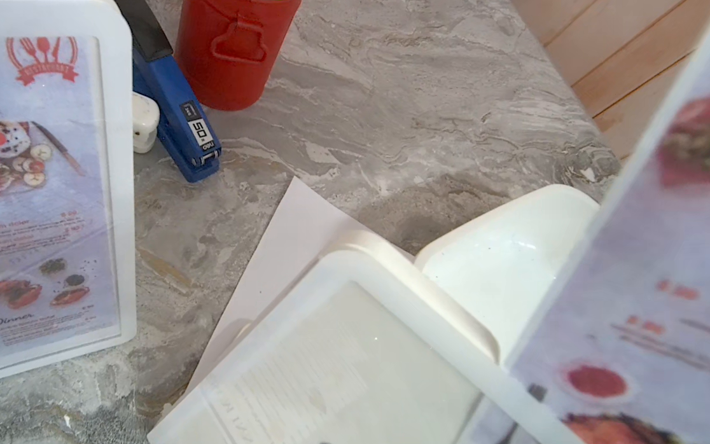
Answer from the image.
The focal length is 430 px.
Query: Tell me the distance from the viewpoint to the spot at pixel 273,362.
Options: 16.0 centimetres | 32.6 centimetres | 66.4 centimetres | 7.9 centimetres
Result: 16.0 centimetres
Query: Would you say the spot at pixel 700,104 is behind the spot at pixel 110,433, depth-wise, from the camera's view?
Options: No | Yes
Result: No
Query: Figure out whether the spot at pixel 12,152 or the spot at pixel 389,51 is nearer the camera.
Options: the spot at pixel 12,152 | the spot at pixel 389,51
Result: the spot at pixel 12,152
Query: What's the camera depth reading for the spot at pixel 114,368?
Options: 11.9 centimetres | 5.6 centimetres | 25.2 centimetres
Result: 25.2 centimetres
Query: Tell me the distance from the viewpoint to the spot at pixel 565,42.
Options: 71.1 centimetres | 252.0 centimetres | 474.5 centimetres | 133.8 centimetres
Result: 71.1 centimetres
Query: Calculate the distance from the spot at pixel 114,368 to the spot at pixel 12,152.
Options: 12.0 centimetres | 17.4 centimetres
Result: 17.4 centimetres
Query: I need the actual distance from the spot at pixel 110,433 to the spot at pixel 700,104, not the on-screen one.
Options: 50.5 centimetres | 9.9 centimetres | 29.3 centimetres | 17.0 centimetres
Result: 29.3 centimetres
